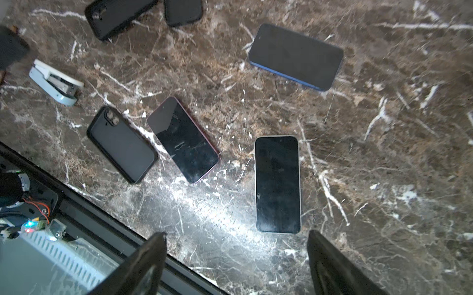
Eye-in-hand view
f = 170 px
[request] Suppose this picture is shown in a mirrored, selfie-style preview. Does the silver-edged phone located at (x=278, y=184) appear on the right or left side of the red-edged phone located at (x=183, y=139)?
[reply] left
[request] A point further along the ray from the blue-edged phone located at (x=295, y=56) past the red-edged phone located at (x=183, y=139) lies on which side of the red-edged phone located at (x=183, y=139), right or left?
[reply] left
[request] If the black phone case located at (x=120, y=144) were slid straight up to the top edge of the photo, would it still be in the left half?
[reply] yes
[request] After a quarter turn clockwise of the image, which of the blue-edged phone located at (x=295, y=56) or the silver-edged phone located at (x=278, y=184) lies closer to the left edge?
[reply] the silver-edged phone
[request] Which direction, right or left, do you sweep the silver-edged phone located at (x=278, y=184) to get it farther from the gripper, as the camera sees it?
[reply] right
